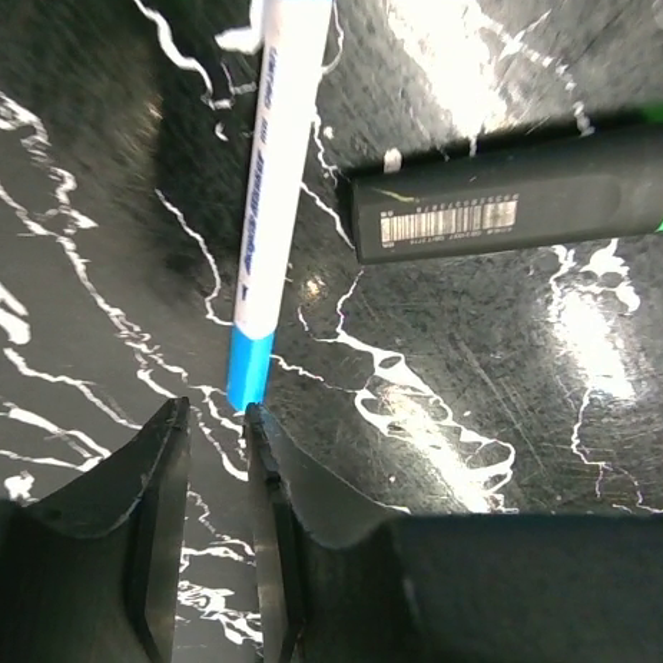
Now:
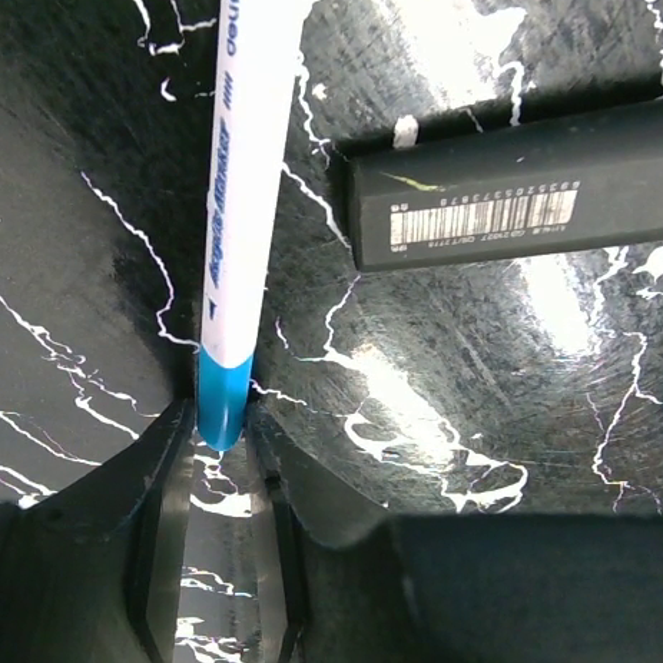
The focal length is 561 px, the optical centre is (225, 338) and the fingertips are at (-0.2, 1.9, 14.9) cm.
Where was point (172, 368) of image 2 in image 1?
[215, 346]
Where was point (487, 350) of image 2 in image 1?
[469, 335]
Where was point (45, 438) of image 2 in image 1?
[111, 406]
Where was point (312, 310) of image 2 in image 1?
[326, 298]
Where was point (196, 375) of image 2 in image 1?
[232, 352]
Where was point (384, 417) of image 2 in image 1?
[388, 393]
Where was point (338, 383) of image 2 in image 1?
[348, 361]
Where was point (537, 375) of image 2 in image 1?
[513, 359]
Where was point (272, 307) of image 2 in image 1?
[296, 295]
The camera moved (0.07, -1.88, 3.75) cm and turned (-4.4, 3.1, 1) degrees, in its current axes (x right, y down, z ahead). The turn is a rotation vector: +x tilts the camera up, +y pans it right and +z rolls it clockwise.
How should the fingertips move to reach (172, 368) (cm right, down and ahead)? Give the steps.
Same point in image 1: (215, 346)
Lens distortion: small
With the camera's turn undone = (215, 346) rotated by (4.4, -3.1, -1) degrees = (184, 303)
Shift in y = 303 - 368 = -65 px
Pixels from centre = 303 - 338 = -35 px
Depth = (focal length * move down - pixels from centre * move ahead) / shift = (561 * (-1.88) - (-35) * 3.75) / (-65) = (-1054.68 - (-131.25)) / (-65) = -923.43 / (-65) = 14.2 cm
Right of the camera = (x - centre x) * depth / focal length = (172 - 225) * 14.2 / 561 = -1.3 cm
Down from the camera = (y - centre y) * depth / focal length = (368 - 338) * 14.2 / 561 = 0.8 cm
Offset = (right, down, depth) - fingertips = (-1.3, 0.8, 14.2) - (-0.2, 1.9, 14.9) = (-1.1, -1.1, -0.7) cm
Between the fingers? maybe
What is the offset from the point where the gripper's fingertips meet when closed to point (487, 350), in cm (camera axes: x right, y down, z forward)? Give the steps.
Same point in image 1: (469, 335)
Lens distortion: small
With the camera's turn undone = (469, 335) rotated by (4.4, -3.1, -1) degrees = (434, 288)
Shift in y = 288 - 350 = -62 px
Pixels from centre = 288 - 338 = -50 px
Depth = (focal length * move down - pixels from centre * move ahead) / shift = (561 * (-1.88) - (-50) * 3.75) / (-62) = (-1054.68 - (-187.5)) / (-62) = -867.18 / (-62) = 14.0 cm
Right of the camera = (x - centre x) * depth / focal length = (487 - 225) * 14.0 / 561 = 6.5 cm
Down from the camera = (y - centre y) * depth / focal length = (350 - 338) * 14.0 / 561 = 0.3 cm
Offset = (right, down, depth) - fingertips = (6.5, 0.3, 14.0) - (-0.2, 1.9, 14.9) = (6.7, -1.6, -0.9) cm
Between the fingers? no
